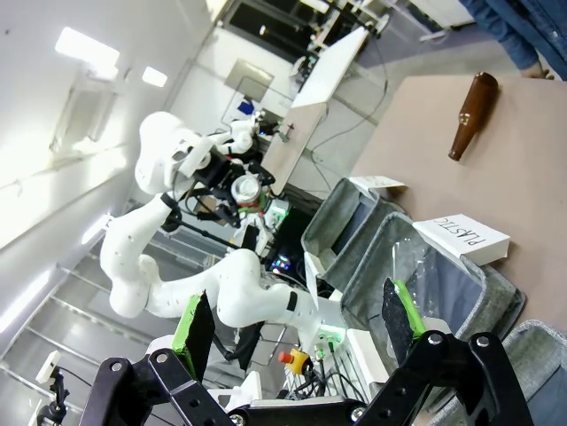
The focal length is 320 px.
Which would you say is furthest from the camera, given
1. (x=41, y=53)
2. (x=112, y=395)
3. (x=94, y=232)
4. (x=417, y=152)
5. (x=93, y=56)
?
(x=94, y=232)

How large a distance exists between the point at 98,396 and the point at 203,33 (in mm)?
6015

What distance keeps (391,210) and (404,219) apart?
0.140 metres

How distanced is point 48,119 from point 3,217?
0.937m

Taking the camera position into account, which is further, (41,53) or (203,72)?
(203,72)

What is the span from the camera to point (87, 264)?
393.6 centimetres

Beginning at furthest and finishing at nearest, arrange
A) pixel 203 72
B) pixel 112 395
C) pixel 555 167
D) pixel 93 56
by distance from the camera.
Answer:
1. pixel 203 72
2. pixel 93 56
3. pixel 555 167
4. pixel 112 395

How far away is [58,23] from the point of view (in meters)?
1.723

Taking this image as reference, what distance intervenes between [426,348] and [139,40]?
13.488ft

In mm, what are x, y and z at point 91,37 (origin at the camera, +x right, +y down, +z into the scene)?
(-1757, -1657, 2263)

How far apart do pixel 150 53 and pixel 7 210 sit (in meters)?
2.662

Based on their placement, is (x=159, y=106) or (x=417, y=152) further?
(x=159, y=106)

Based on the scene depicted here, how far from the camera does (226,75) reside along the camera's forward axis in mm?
5344

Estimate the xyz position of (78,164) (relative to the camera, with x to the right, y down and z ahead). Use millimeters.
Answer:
(-2286, -603, 3077)

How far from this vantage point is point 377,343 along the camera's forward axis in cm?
53.7

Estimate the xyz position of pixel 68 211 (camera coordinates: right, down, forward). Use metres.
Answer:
(-2.520, -0.083, 3.222)

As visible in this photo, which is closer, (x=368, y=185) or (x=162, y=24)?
(x=368, y=185)

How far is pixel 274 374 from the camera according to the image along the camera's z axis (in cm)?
291.2

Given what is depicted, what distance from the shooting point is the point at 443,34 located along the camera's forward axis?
2.426m

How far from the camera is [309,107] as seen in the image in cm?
210.5

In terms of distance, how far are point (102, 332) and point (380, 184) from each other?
373.5 centimetres

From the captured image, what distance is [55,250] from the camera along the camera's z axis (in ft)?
10.320

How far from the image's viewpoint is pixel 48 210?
107.57 inches
